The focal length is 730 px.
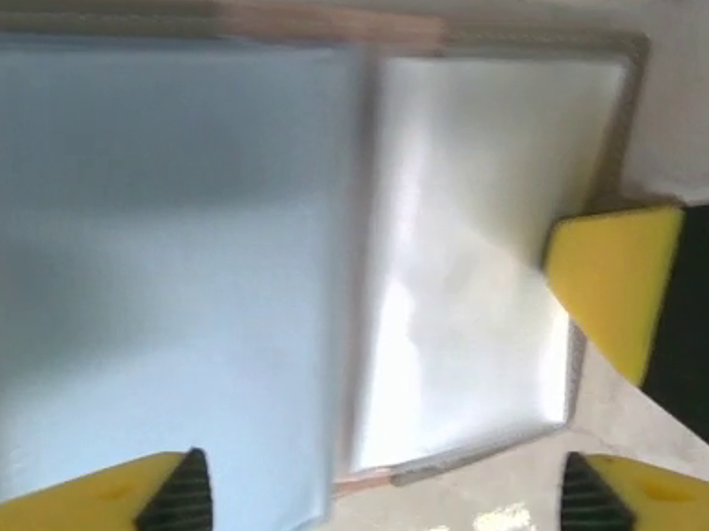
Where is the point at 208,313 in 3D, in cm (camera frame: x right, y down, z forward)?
(-2.5, 0.8, 12.9)

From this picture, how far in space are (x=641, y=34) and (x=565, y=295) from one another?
2.55 inches

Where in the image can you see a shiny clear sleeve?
(474, 271)

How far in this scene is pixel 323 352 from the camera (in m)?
0.14

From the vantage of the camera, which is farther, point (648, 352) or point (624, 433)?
point (624, 433)

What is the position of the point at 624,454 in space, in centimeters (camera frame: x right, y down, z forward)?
(8.4, 5.8, 22.5)

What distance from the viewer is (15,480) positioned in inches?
4.94

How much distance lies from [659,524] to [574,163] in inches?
4.29

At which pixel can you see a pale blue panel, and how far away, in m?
[113, 271], 0.119 m

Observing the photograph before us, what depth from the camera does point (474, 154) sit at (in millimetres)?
150

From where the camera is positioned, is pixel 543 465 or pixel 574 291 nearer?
pixel 574 291

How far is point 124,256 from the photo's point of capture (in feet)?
0.39

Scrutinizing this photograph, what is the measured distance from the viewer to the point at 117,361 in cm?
12.4

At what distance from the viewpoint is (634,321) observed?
0.14 m

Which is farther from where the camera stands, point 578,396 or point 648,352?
point 578,396

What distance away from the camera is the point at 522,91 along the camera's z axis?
15.1 centimetres

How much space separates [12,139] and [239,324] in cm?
4.9

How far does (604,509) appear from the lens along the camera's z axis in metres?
0.08

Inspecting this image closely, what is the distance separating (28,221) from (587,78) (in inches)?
4.66
